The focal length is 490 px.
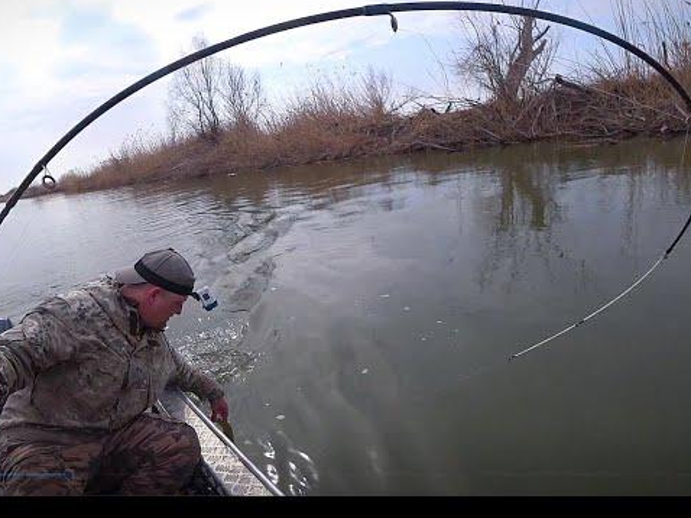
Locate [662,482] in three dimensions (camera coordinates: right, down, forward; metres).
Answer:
(1.80, 1.27, 3.04)

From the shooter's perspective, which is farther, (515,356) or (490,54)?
(490,54)

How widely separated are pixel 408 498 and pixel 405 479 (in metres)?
2.53

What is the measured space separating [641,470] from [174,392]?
303 cm

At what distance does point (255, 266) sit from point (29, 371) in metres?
5.36

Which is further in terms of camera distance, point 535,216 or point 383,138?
point 383,138

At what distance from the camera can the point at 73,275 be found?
9133mm

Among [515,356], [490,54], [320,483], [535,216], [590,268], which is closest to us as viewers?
[320,483]

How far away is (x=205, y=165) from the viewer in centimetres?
2509

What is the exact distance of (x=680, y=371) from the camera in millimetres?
3910

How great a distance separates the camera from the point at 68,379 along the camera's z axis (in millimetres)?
2556

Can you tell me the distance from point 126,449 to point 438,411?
216cm

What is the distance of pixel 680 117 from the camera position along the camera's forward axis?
12.4 meters

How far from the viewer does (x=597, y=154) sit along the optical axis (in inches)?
491

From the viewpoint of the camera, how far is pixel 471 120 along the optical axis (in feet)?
57.6

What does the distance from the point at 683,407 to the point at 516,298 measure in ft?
6.38

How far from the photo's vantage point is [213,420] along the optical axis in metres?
3.61

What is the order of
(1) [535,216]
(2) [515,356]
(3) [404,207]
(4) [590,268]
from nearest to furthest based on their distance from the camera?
(2) [515,356], (4) [590,268], (1) [535,216], (3) [404,207]

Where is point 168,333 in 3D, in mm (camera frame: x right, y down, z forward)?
(-2137, 894, 5854)

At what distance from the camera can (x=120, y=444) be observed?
2.82 meters

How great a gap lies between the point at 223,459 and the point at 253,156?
2131 cm

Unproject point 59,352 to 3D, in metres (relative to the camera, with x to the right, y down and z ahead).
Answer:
(-1.47, 0.48, 2.46)

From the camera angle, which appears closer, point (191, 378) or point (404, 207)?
point (191, 378)
